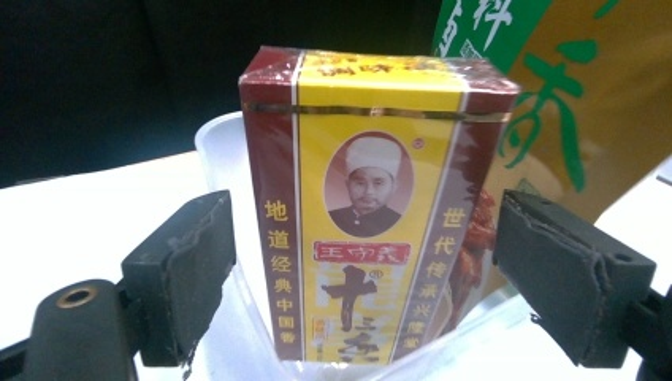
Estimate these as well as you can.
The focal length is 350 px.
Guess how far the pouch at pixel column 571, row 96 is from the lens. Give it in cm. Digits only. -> 10.1
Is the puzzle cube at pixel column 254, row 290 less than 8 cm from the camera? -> not in the image
